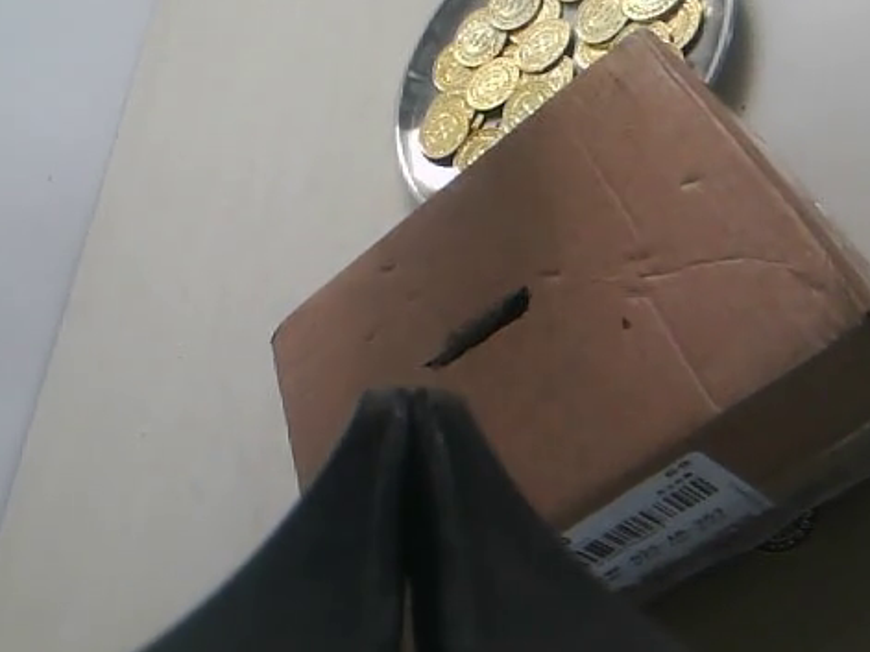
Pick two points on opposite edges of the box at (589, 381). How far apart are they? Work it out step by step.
Actual size: about 15.4 cm
Edges: (437, 194), (729, 553)
Size in pixels = sqrt((729 - 437)^2 + (553 - 194)^2) = 463 px
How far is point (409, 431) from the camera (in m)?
0.101
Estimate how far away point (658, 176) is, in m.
0.282
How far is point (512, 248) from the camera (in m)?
0.309
